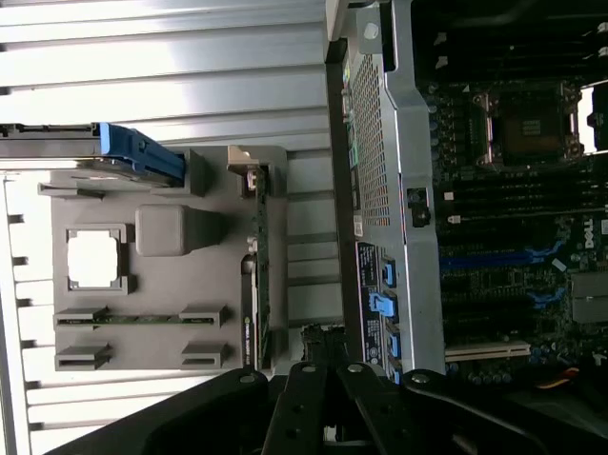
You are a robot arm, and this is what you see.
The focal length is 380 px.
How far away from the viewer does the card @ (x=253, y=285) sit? ~274 millimetres.
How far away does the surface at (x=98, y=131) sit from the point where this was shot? ~197 millimetres.
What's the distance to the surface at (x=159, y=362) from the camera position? ~348 millimetres.
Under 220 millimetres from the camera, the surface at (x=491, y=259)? No.
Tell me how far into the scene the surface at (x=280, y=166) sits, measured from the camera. ~348 millimetres.
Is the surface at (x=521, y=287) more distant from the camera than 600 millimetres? No.
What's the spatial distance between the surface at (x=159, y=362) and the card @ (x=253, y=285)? ~149 millimetres.
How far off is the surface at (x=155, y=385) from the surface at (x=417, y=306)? ~284 millimetres.
